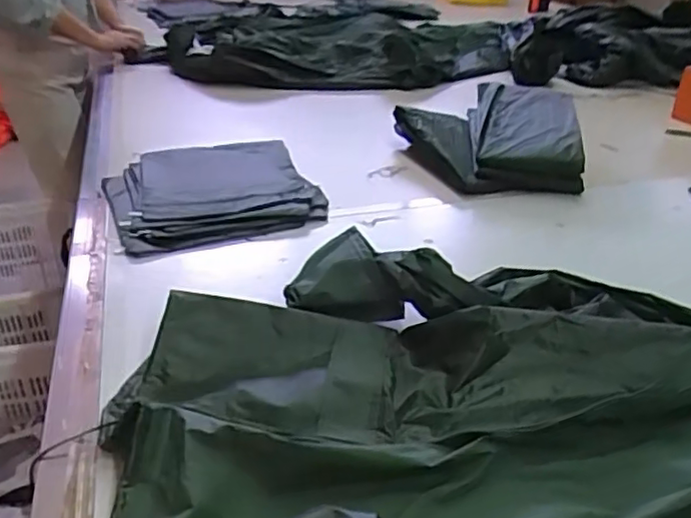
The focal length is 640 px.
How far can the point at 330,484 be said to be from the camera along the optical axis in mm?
539

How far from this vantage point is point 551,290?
0.728 metres

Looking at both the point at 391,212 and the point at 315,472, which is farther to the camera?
the point at 391,212

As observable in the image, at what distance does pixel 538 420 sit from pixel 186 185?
0.709 m

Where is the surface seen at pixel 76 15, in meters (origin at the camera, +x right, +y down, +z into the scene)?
(-0.661, -0.600, 1.582)

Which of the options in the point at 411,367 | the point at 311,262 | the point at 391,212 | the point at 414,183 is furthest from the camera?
the point at 414,183

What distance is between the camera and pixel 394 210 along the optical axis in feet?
3.304

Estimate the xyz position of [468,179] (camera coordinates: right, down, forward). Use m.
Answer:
(0.212, -0.137, 1.110)

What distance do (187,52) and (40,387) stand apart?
37.65 inches

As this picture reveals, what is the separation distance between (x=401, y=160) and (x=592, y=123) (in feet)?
1.666

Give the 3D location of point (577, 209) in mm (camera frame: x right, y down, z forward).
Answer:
(397, -85, 1103)

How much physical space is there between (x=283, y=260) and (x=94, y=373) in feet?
1.037

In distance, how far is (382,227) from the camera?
3.314 ft

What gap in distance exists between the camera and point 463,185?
1.106 m

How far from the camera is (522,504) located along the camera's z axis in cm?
54.4

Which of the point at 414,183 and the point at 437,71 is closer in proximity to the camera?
the point at 414,183

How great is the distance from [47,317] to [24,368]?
0.631ft

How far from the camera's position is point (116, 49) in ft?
5.599

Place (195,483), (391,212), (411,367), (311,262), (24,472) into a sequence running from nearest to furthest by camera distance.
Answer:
(195,483)
(411,367)
(311,262)
(391,212)
(24,472)

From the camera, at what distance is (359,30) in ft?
6.837

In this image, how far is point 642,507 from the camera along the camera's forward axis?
52.5 cm

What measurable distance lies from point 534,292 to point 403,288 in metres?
0.151

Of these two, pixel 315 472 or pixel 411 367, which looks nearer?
pixel 315 472
